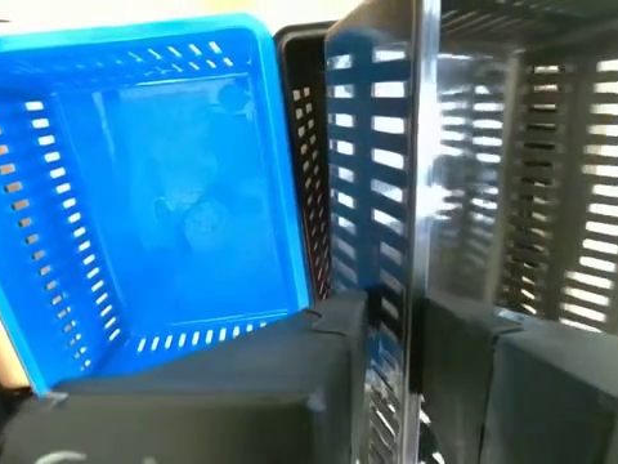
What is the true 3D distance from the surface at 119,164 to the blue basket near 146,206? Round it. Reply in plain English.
From the surface at 119,164 to the blue basket near 146,206 it is 1 in.

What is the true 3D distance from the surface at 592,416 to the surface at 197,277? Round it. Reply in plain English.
From the surface at 592,416 to the surface at 197,277 it is 11 in.

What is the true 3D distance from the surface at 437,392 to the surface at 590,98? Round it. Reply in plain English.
From the surface at 437,392 to the surface at 590,98 it is 6 in.

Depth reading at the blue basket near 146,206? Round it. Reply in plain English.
From the look of it, the blue basket near 146,206 is 11 in from the camera.

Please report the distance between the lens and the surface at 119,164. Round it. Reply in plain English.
The depth at the surface at 119,164 is 10 in.

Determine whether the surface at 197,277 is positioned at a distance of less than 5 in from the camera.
no

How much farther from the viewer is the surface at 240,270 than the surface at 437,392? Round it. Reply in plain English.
From the camera, the surface at 240,270 is more distant than the surface at 437,392 by 8 in.

